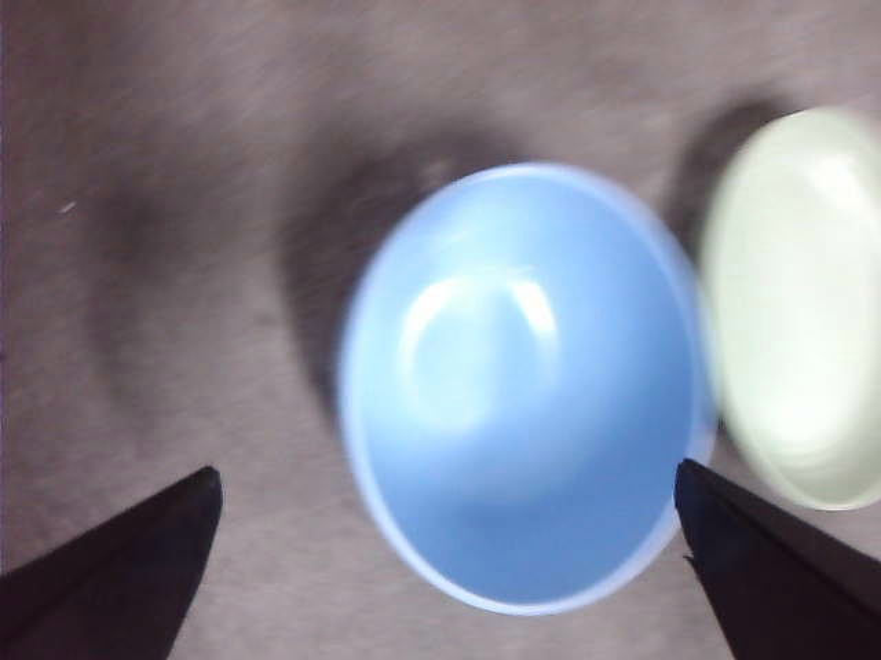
To reach the glossy round blue bowl located at <516, 392>, the hand has to go right.
The approach-axis offset between the TCP and the glossy round blue bowl located at <516, 392> is 11 cm.
